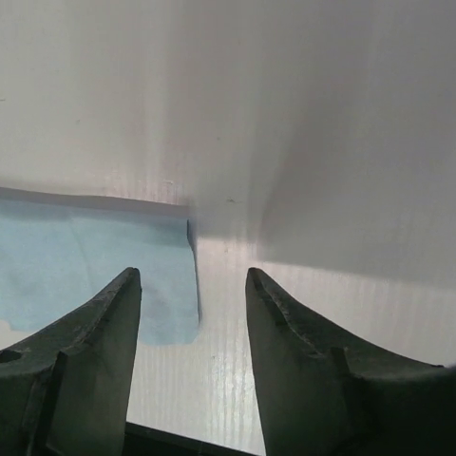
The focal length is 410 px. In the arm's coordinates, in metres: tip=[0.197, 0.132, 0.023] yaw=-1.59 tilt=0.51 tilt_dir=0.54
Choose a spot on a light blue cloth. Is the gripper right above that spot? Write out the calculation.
Light blue cloth: pixel (32, 254)
Spot straight below the gripper: (205, 251)
Error right in the image ≈ -0.084 m
Error up in the image ≈ -0.014 m
Image right, in the arm's axes = (cos(yaw), sin(yaw)) = (cos(-1.59), sin(-1.59)) = (-0.019, -1.000)
Image up, in the arm's axes = (-sin(yaw), cos(yaw)) = (1.000, -0.019)
Move = error right × image right + error up × image up = -0.084 × (-0.019, -1.000) + (-0.014) × (1.000, -0.019) = (-0.012, 0.084) m
Target = tip + move = (0.197, 0.132) + (-0.012, 0.084) = (0.185, 0.216) m
Length of the move = √((-0.012)² + 0.084²) = 0.085 m
Lined up (within 0.02 m)? 0.085 ≥ 0.02, so no
